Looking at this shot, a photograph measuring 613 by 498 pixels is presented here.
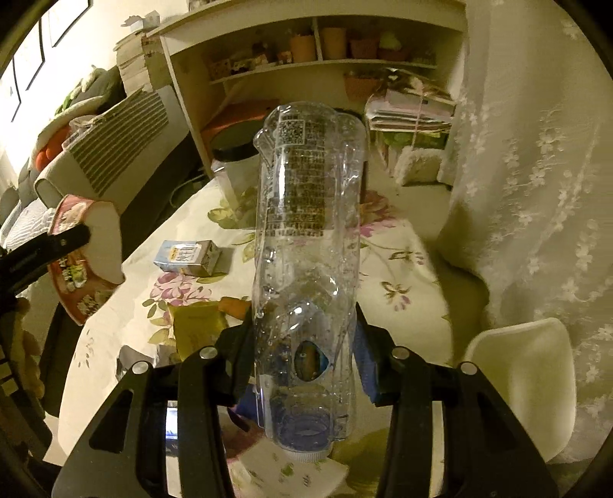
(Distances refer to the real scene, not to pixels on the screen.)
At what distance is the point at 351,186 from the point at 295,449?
0.424ft

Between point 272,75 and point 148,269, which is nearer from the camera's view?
point 148,269

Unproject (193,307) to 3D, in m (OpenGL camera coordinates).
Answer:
(-0.146, -0.073, -0.274)

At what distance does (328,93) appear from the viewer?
0.940 meters

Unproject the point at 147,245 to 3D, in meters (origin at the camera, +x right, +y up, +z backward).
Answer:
(-0.352, 0.011, -0.437)

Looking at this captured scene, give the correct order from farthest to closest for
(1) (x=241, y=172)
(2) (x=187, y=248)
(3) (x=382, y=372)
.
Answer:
(2) (x=187, y=248), (1) (x=241, y=172), (3) (x=382, y=372)

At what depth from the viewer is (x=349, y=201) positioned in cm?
10.2

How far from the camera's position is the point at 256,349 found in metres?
0.097

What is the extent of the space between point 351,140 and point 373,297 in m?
0.224

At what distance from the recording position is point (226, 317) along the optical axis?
0.294m

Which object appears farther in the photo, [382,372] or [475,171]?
[475,171]

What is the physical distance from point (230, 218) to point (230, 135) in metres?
0.165

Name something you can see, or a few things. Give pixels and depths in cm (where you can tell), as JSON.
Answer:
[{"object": "clear plastic bottle", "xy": [307, 238]}, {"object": "yellow wrapper", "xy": [195, 326], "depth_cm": 25.9}]

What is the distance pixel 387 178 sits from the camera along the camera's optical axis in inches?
34.47

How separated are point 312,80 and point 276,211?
43.76 inches

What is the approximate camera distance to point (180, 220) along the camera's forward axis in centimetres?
45.3

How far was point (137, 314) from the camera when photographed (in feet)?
1.012

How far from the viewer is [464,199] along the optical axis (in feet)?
1.403
